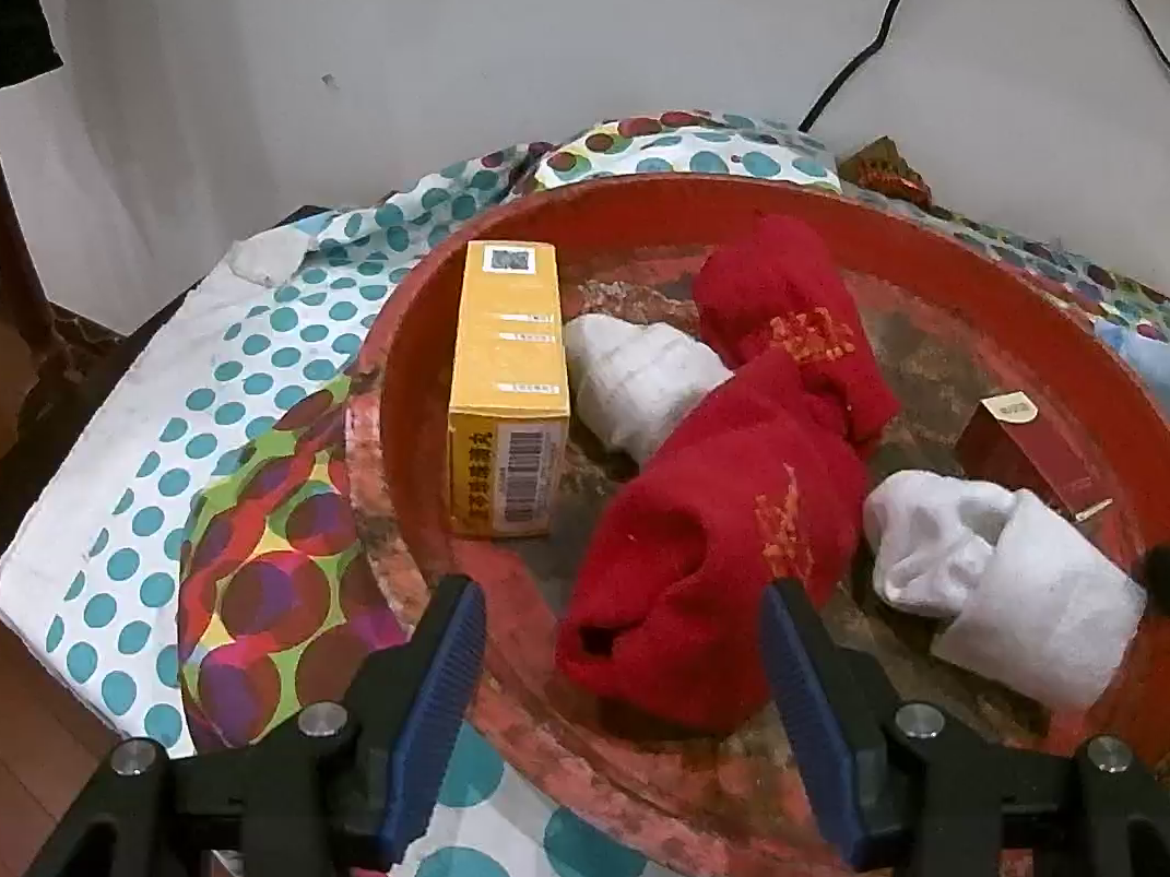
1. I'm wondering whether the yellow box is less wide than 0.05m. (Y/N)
Y
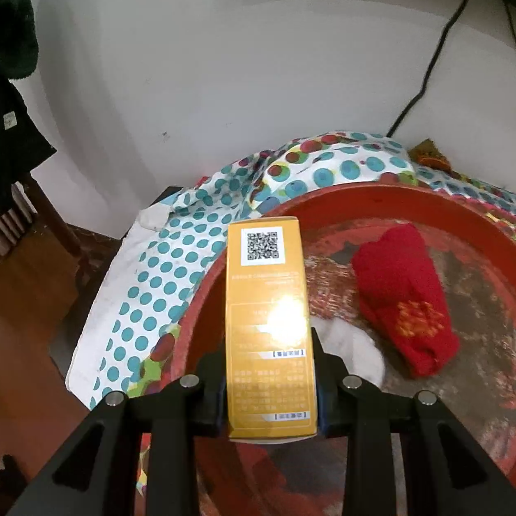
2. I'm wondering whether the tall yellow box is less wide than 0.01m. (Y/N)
N
